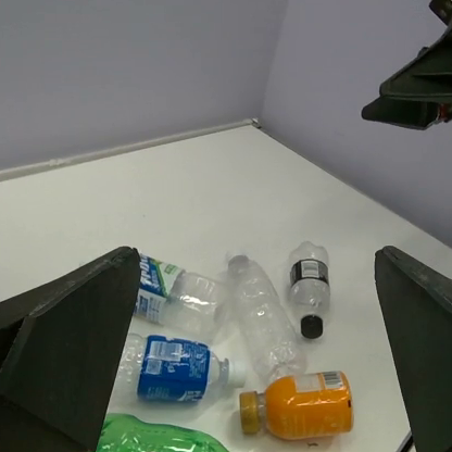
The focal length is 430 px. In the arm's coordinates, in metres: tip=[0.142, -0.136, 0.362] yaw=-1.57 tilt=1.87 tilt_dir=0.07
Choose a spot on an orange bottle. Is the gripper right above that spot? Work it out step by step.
Orange bottle: pixel (303, 405)
Going straight down, the gripper lands: below the image
Error right in the image: about 0.110 m
Error up in the image: about 0.135 m
Image right, in the arm's axes = (cos(yaw), sin(yaw)) = (cos(-1.57), sin(-1.57)) = (0.001, -1.000)
Image up, in the arm's axes = (-sin(yaw), cos(yaw)) = (1.000, 0.001)
Move = error right * image right + error up * image up = 0.110 * (0.001, -1.000) + 0.135 * (1.000, 0.001) = (0.135, -0.110) m
Goal = tip + move = (0.142, -0.136) + (0.135, -0.110) = (0.277, -0.246) m
Length of the move = sqrt(0.135^2 + (-0.110)^2) = 0.174 m
Lined up (within 0.02 m)? 0.174 >= 0.02, so no
